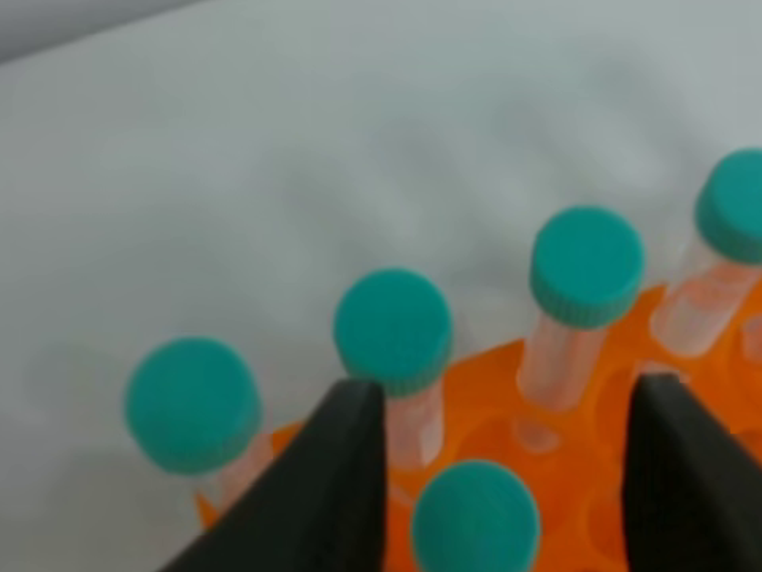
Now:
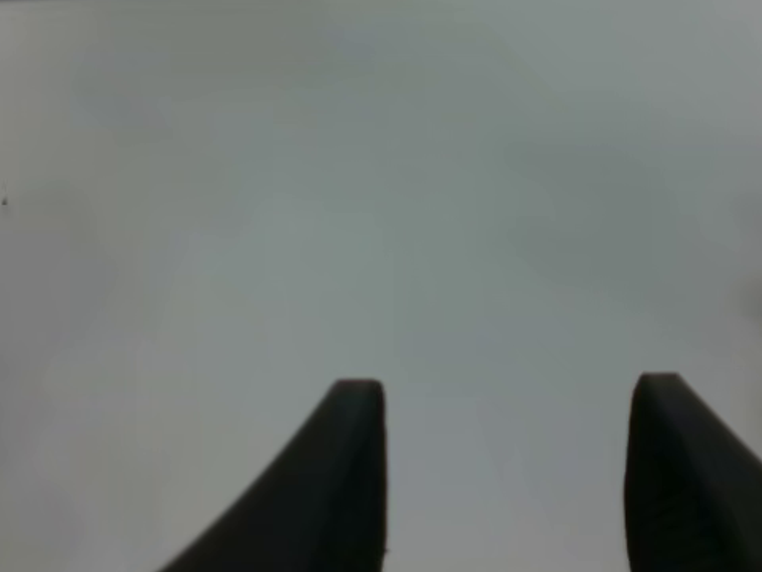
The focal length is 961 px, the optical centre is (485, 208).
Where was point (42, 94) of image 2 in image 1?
out of view
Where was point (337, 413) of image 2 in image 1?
on the gripper
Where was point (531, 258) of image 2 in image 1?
out of view
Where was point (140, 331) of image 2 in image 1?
out of view
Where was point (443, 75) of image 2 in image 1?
out of view
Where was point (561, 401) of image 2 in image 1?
out of view
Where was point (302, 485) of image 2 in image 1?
on the gripper
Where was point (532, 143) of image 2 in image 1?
out of view
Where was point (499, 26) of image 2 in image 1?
out of view
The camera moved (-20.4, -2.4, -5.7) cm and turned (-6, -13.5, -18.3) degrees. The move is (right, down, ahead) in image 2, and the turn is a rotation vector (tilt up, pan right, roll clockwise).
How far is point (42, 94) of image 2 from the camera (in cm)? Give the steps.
Same point in image 1: out of view, so can't triangulate
Depth by eye ≈ 36.8 cm
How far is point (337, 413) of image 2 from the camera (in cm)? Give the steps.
Same point in image 1: it moves with the camera, so can't triangulate
Depth by eye ≈ 10.8 cm
